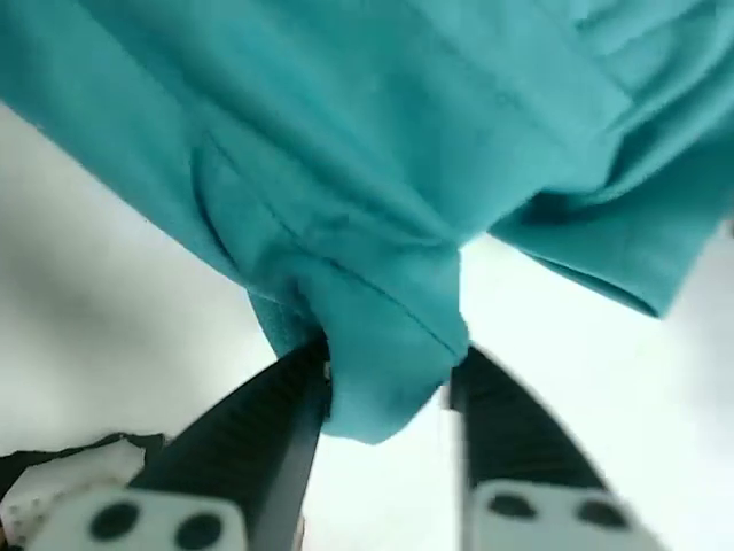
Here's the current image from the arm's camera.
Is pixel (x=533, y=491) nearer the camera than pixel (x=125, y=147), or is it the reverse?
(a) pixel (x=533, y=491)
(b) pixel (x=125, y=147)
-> a
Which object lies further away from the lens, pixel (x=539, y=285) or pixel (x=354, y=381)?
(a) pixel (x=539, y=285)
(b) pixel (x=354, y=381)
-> a
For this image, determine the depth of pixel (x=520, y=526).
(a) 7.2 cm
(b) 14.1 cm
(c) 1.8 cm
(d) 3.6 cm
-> a
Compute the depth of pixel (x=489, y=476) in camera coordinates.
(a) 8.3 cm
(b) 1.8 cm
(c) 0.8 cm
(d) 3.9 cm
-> a
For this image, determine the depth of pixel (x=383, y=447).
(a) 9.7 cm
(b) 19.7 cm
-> b
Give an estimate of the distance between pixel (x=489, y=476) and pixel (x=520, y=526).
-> 1.2 cm
